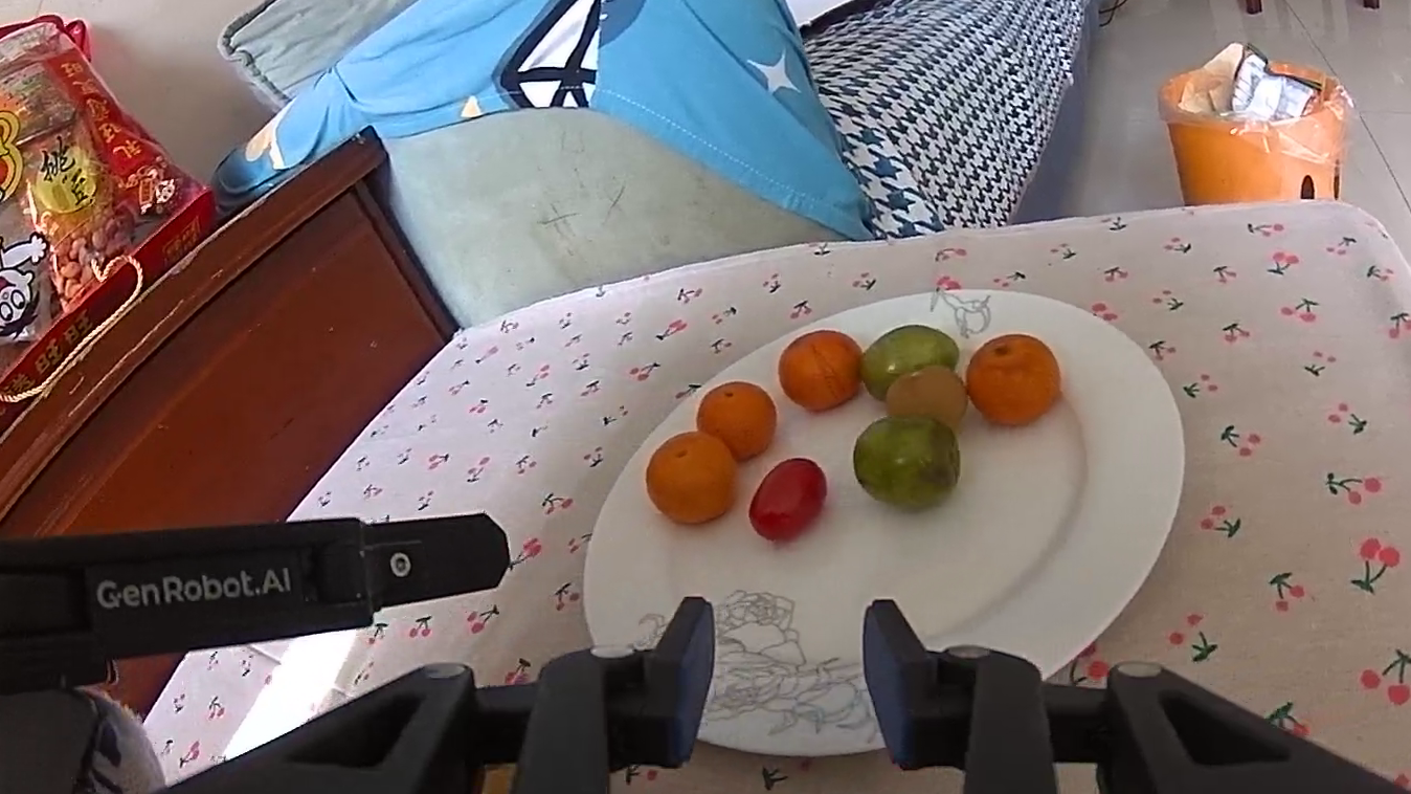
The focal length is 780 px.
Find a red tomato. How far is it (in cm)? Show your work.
Pixel: (789, 499)
Edges: (757, 532), (819, 469)
Span in pixels = √((819 - 757)² + (532 - 469)²) = 88 px
Physical span ≈ 2.9 cm
Depth = focal length × physical span / span in pixels = 780 × 2.9 / 88 = 25.7 cm
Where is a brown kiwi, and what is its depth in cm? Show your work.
Pixel: (928, 395)
Edges: (891, 385), (967, 401)
Span in pixels = √((967 - 891)² + (401 - 385)²) = 78 px
Physical span ≈ 2.6 cm
Depth = focal length × physical span / span in pixels = 780 × 2.6 / 78 = 26.0 cm
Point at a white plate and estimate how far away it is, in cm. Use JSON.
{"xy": [1116, 506], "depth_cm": 20.4}
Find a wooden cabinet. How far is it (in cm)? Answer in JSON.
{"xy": [206, 379], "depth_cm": 38.5}
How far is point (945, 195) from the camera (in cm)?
56.9
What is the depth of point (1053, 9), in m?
1.014
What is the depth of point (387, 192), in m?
0.502
